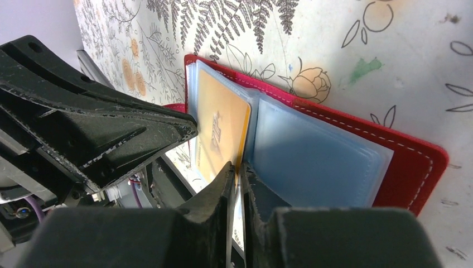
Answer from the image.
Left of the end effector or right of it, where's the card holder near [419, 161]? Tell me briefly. Measured against the claw, the card holder near [419, 161] lies right.
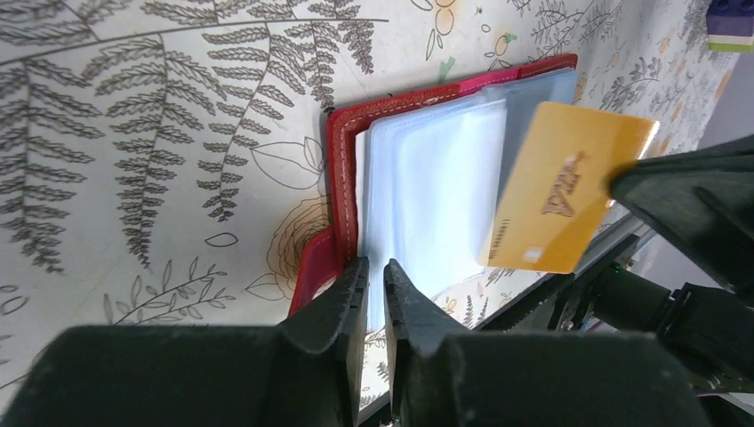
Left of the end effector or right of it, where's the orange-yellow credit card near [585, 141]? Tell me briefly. Measured against the claw, the orange-yellow credit card near [585, 141] lies right.
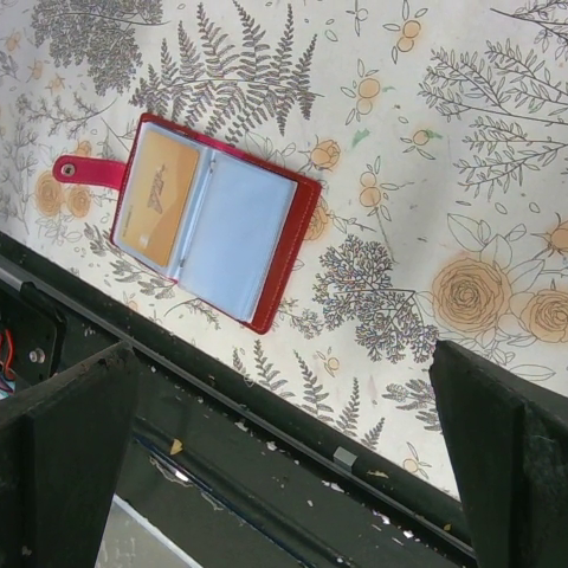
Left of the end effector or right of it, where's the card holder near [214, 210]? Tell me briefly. Measured against the claw, the card holder near [214, 210] lies left.
